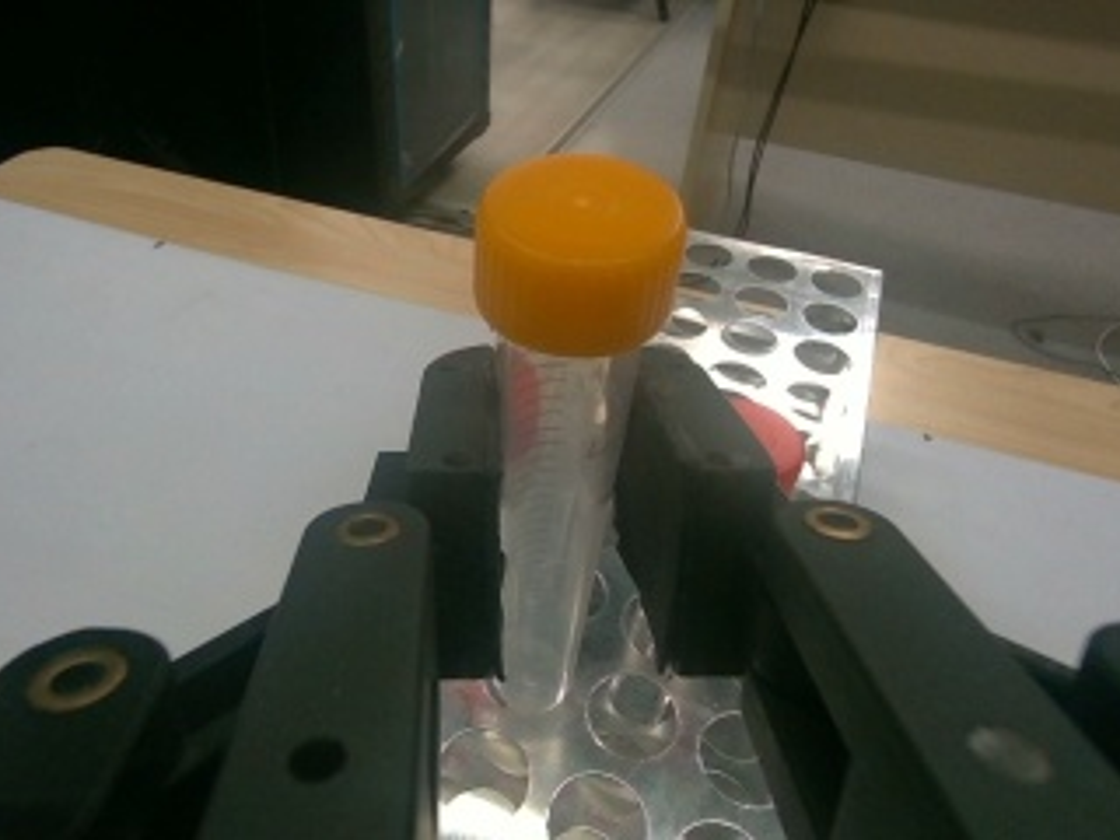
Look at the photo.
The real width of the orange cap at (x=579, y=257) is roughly 18 millimeters.
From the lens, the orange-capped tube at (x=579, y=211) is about 66 millimeters away.
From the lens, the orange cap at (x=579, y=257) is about 62 millimeters away.
